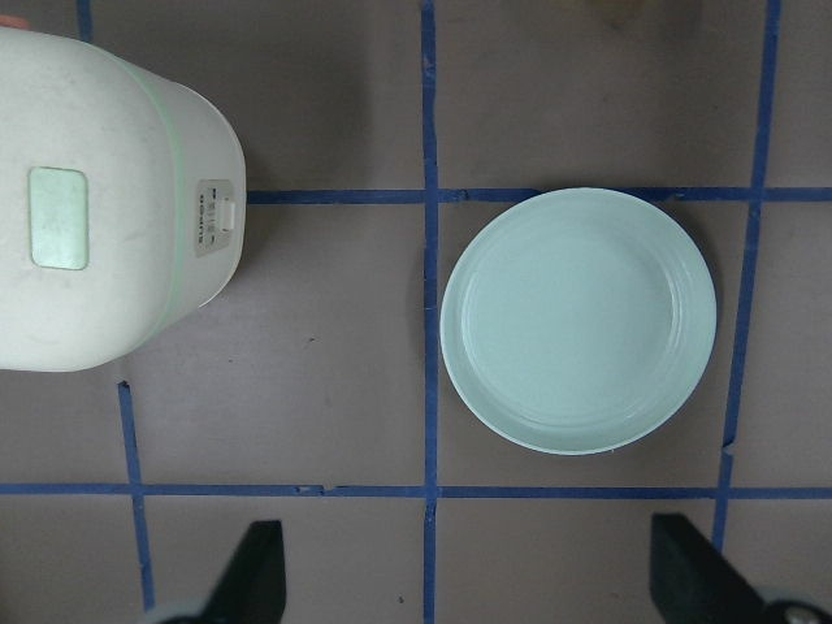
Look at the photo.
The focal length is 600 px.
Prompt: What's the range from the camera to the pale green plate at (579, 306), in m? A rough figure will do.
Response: 0.45

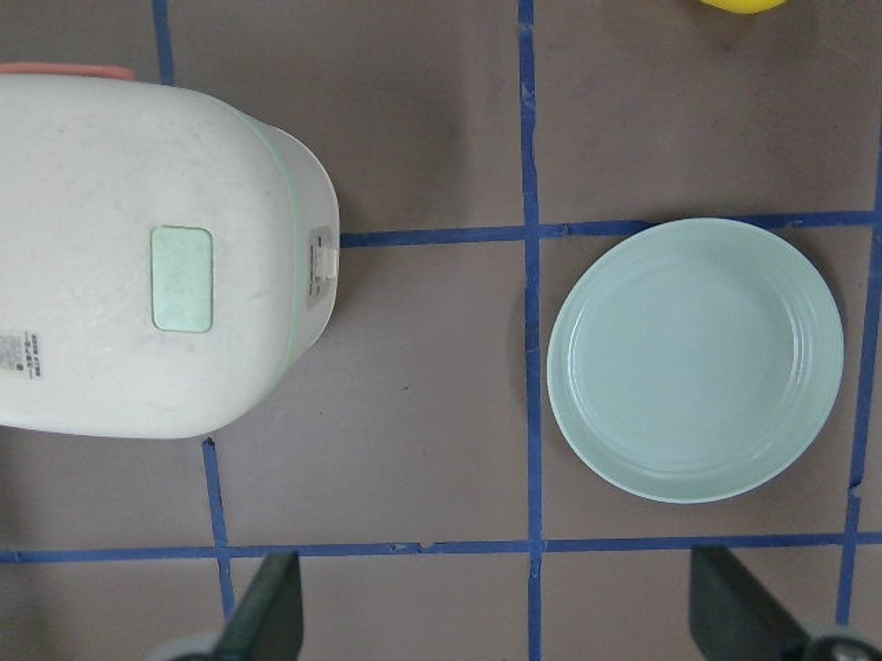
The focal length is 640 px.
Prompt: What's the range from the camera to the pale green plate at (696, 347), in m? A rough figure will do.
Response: 0.45

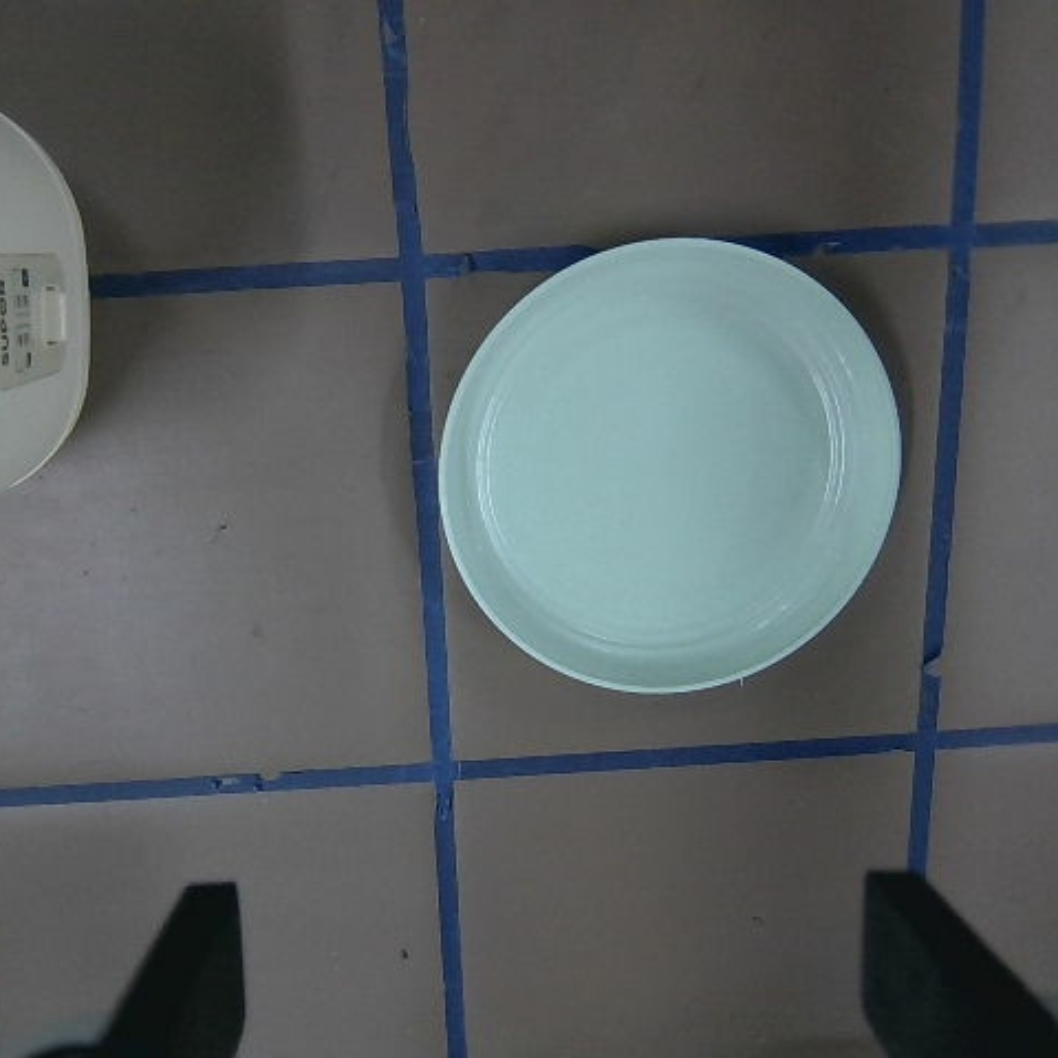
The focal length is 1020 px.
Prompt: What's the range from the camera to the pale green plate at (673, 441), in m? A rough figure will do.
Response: 0.46

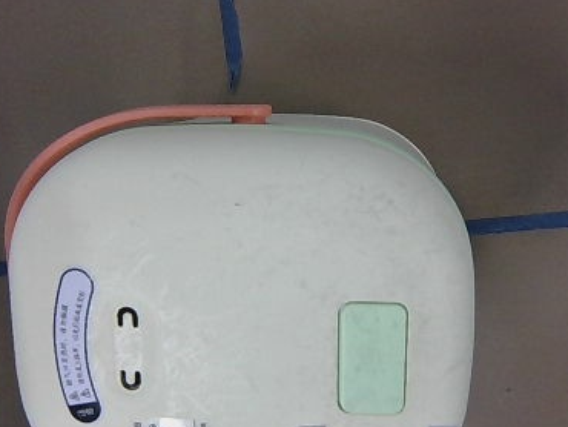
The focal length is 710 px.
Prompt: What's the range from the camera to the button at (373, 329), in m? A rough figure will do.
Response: 0.26

